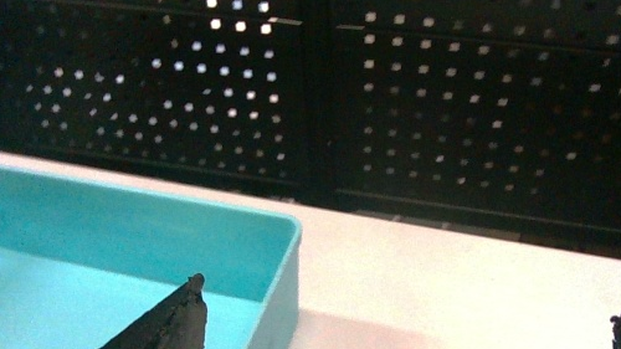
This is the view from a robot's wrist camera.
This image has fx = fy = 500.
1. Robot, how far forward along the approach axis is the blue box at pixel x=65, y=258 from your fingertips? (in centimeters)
27.0 cm forward.
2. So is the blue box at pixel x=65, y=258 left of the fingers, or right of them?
It's left for the blue box at pixel x=65, y=258.
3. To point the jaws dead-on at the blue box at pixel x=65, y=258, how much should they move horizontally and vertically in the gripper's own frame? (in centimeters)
The gripper should go 28.2 cm left and 20.7 cm down.
